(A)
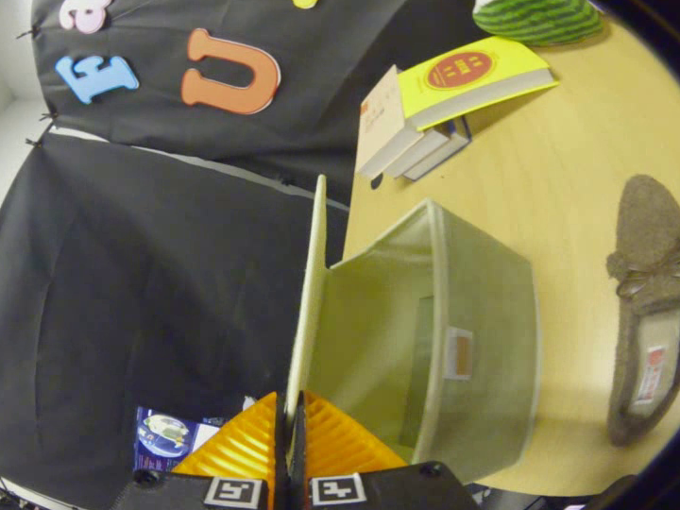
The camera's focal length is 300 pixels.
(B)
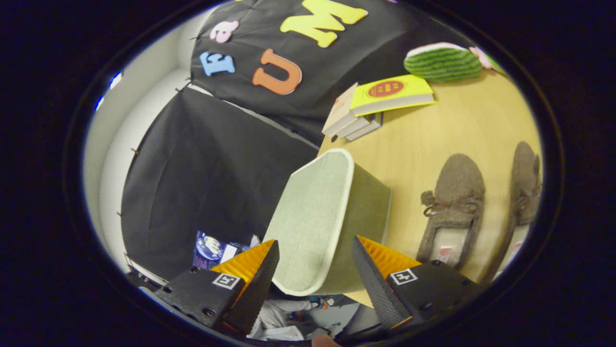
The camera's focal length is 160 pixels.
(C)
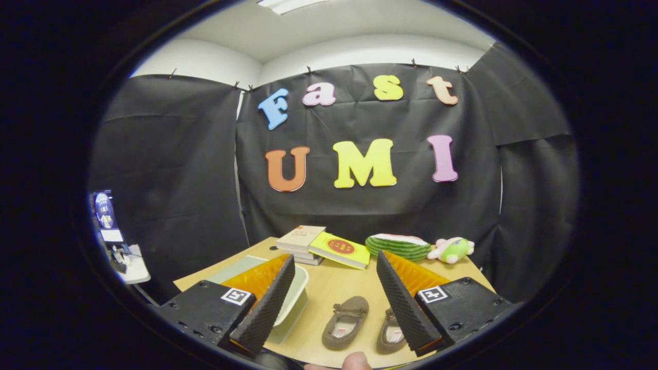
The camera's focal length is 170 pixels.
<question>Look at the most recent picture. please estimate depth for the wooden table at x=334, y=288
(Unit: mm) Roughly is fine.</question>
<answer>about 499 millimetres</answer>
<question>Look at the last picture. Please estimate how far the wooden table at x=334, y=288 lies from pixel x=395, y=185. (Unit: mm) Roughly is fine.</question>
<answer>about 669 millimetres</answer>
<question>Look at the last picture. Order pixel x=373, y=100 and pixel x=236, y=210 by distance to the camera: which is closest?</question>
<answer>pixel x=373, y=100</answer>
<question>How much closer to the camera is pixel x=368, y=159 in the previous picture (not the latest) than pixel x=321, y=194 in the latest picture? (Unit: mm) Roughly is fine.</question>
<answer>510 millimetres</answer>
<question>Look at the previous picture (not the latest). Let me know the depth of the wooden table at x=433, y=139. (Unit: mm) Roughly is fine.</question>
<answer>about 270 millimetres</answer>
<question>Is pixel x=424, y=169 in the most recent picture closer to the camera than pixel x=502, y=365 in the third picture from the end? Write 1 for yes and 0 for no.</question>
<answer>0</answer>
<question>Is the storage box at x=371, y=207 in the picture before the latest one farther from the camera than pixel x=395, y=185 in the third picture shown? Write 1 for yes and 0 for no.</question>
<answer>0</answer>
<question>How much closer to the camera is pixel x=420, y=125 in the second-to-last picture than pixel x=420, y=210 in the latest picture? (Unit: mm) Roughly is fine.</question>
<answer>512 millimetres</answer>
